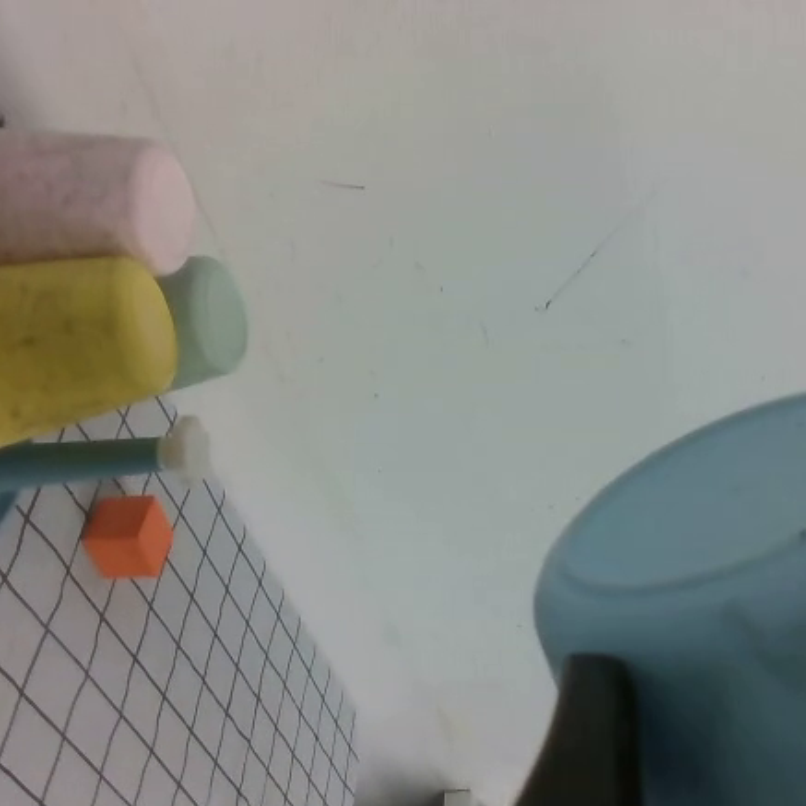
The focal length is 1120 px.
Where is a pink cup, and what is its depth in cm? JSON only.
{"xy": [69, 194], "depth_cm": 51.6}
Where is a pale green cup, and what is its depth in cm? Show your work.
Location: (209, 323)
Edge pixels: (198, 255), (212, 378)
Span in the image = sqrt((212 - 198)^2 + (378 - 255)^2) = 124 px
Actual span: about 6.4 cm
Distance from the camera = focal length * actual span / span in the image = 1120 * 6.4 / 124 = 57.8 cm
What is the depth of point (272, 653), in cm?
99.0
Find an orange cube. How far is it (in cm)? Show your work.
Location: (130, 535)
Edge pixels: (82, 537), (172, 537)
Span in the image = 172 - 82 = 90 px
Actual span: about 5.6 cm
Distance from the camera = focal length * actual span / span in the image = 1120 * 5.6 / 90 = 69.7 cm
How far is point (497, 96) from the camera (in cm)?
67.1
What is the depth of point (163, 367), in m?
0.515
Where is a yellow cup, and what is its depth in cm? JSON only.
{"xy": [32, 353], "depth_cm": 47.9}
